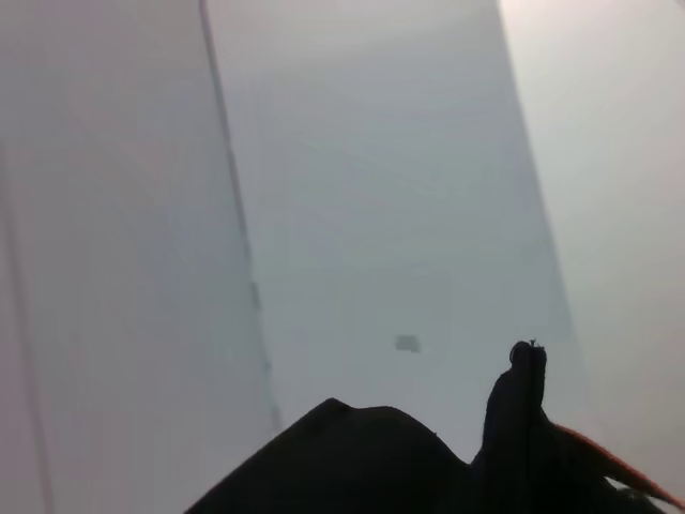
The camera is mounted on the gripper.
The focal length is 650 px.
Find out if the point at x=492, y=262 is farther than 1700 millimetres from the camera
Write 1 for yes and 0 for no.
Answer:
0
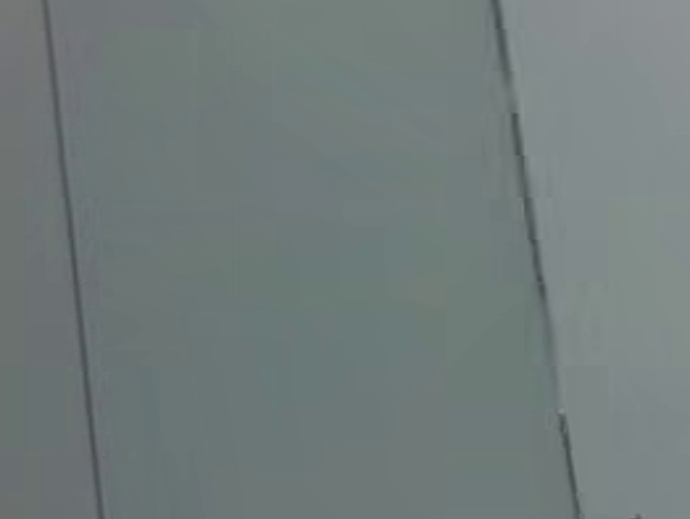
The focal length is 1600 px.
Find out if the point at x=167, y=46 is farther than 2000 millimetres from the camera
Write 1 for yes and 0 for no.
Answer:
0
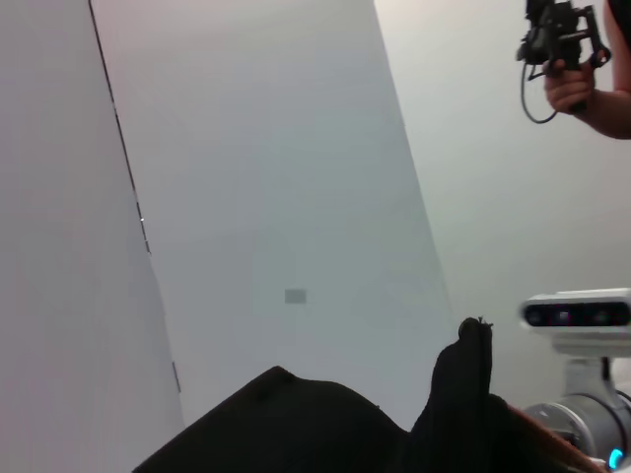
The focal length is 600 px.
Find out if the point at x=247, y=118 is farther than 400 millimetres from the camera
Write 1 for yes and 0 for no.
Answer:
1
